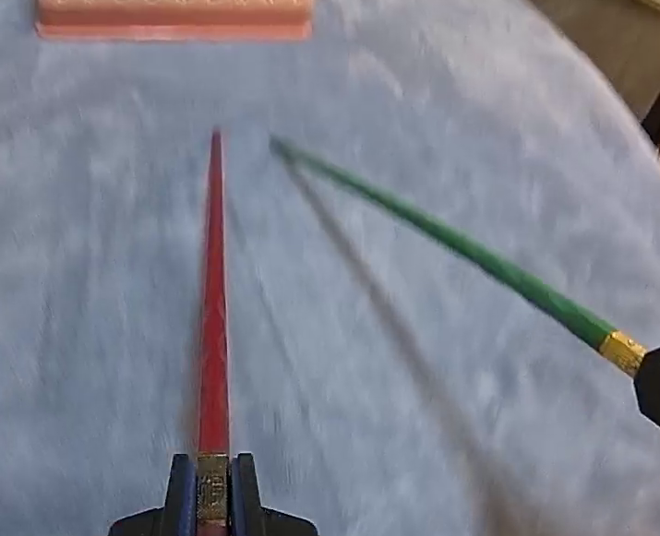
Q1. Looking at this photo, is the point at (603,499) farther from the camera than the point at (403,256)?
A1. no

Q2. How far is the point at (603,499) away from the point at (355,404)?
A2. 12.1 cm

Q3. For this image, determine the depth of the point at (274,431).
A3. 19.1 cm

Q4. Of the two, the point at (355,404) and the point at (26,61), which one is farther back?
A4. the point at (26,61)

